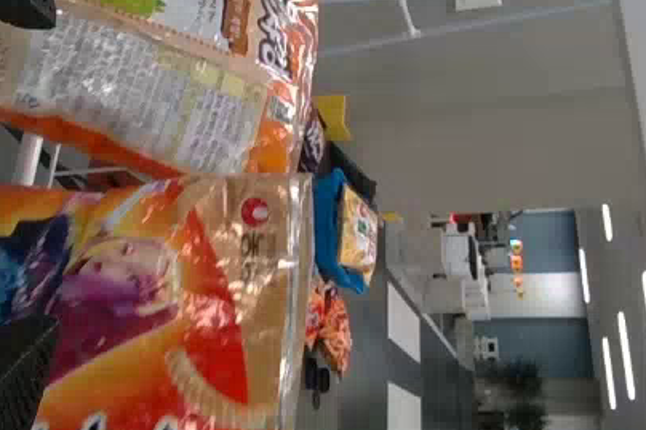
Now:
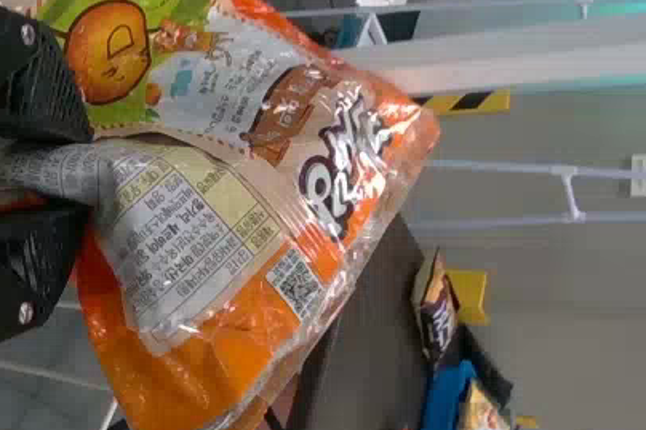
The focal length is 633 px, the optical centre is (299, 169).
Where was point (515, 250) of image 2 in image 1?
[367, 71]
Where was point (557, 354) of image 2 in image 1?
[409, 153]
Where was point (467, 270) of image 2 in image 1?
[331, 95]
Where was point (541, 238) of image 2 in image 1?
[387, 58]
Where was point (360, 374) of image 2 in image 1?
hidden
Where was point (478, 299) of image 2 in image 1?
[341, 118]
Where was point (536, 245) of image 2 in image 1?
[383, 64]
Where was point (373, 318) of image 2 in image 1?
hidden
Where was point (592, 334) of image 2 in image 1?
[434, 132]
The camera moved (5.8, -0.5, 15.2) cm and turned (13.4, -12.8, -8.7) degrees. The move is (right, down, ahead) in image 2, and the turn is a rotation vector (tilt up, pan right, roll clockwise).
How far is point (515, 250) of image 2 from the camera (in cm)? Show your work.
In image 1: (367, 71)
Lens distortion: small
Without the rotation = (367, 71) rotated by (-13.4, 12.8, 8.7) degrees = (519, 242)
Disparity in y = 242 - 250 = -8 px, too small to triangulate
Depth by eye ≈ 149.0 cm
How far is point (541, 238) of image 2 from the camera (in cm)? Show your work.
In image 1: (387, 58)
Lens distortion: small
Without the rotation = (387, 58) rotated by (-13.4, 12.8, 8.7) degrees = (542, 232)
Disparity in y = 232 - 238 = -6 px, too small to triangulate
Depth by eye ≈ 147.1 cm
